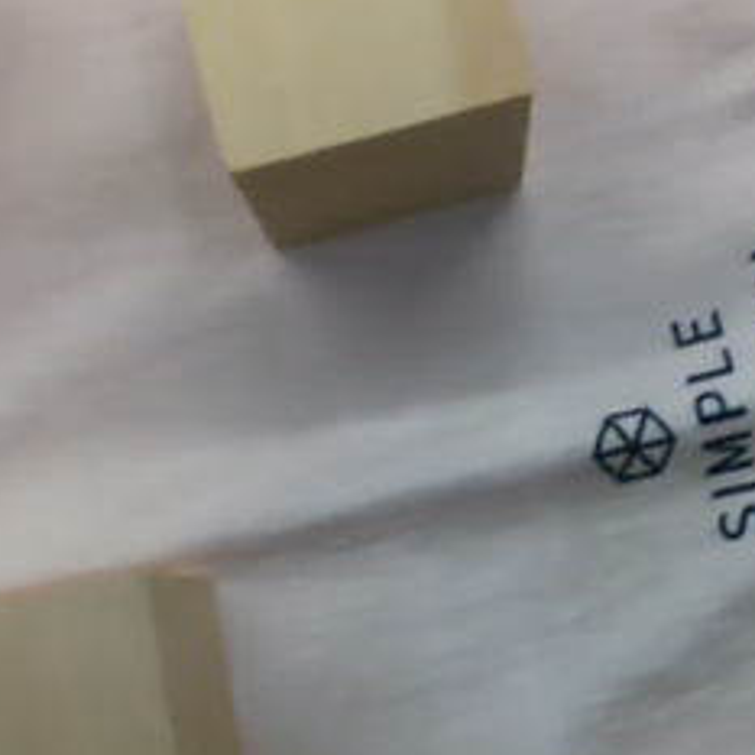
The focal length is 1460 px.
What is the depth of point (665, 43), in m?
0.329
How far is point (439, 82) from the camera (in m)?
0.270
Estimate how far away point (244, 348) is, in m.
0.326
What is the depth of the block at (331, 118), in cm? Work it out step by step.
Real span ≈ 5.9 cm
Edges: (212, 118), (526, 118)
Span in pixels = 526 - 212 = 314 px
Depth = focal length · real span / span in pixels = 1460 · 5.9 / 314 = 27.4 cm
